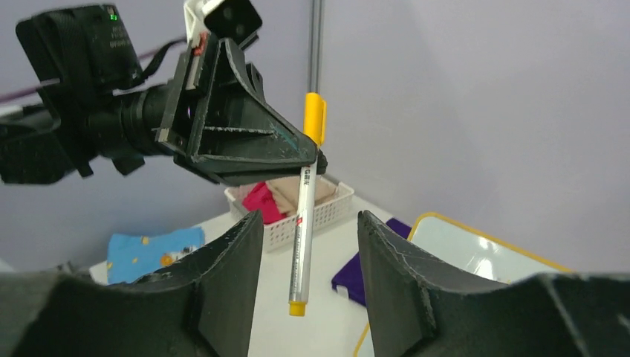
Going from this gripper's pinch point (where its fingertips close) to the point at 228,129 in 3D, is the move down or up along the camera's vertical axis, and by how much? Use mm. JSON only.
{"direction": "up", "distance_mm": 51}

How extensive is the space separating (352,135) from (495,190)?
1.362 feet

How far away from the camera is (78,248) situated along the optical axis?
28.26 inches

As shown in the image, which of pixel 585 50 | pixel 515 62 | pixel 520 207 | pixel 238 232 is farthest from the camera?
pixel 520 207

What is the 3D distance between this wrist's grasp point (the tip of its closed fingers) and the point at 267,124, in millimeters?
92

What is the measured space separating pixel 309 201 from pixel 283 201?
0.625 metres

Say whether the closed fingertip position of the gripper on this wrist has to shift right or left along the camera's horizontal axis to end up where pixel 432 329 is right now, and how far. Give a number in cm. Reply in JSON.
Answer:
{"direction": "right", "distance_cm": 2.2}

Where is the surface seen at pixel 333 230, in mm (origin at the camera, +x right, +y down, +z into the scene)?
(53, 134, 854)

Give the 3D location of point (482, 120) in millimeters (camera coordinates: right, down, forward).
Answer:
(365, -128, 688)

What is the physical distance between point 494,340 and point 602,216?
29.38 inches

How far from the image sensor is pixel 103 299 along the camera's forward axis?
4.2 centimetres

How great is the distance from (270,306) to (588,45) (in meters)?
0.726

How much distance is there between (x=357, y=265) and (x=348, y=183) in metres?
0.371

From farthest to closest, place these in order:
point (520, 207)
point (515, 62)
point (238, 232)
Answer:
point (520, 207) → point (515, 62) → point (238, 232)

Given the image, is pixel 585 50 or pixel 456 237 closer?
pixel 456 237

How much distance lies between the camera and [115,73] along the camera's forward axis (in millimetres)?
242

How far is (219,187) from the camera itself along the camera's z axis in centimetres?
91.3

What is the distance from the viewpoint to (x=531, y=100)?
613 mm

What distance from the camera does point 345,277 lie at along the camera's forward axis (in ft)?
2.248

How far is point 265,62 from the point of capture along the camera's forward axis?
86.8 centimetres

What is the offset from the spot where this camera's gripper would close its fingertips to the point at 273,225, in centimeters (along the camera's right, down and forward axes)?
(-8.8, 8.8, 58.3)

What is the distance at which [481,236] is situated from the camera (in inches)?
17.91

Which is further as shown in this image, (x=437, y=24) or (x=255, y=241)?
(x=437, y=24)

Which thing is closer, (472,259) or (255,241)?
(255,241)

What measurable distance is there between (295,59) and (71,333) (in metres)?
0.966

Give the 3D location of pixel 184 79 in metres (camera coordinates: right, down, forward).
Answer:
(-0.089, -0.070, 0.222)

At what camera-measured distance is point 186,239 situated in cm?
77.6
